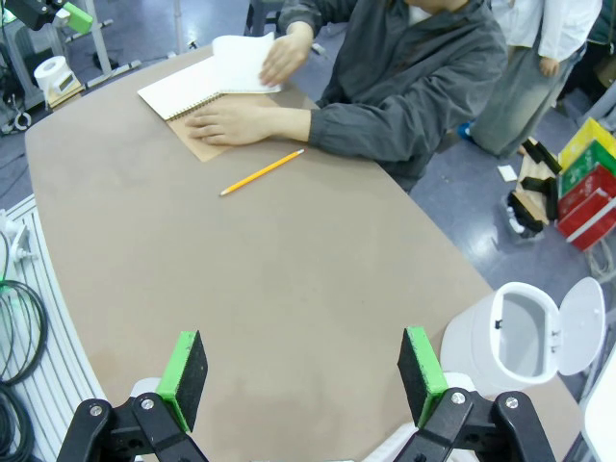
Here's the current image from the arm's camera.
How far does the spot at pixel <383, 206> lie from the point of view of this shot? 23in
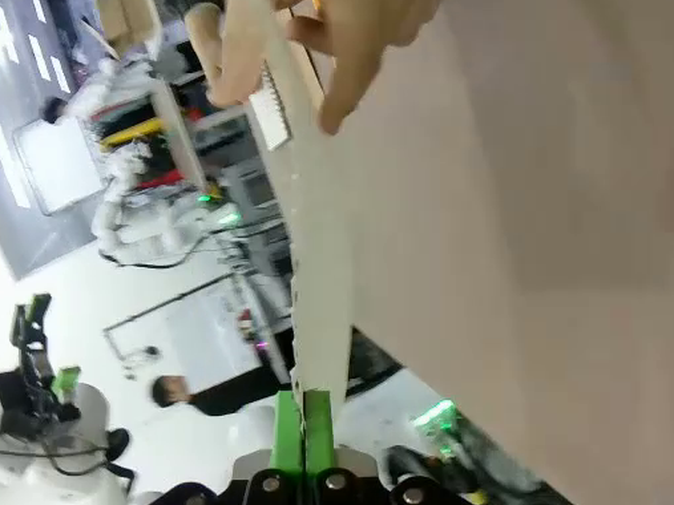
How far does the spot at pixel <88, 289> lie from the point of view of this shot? 132in
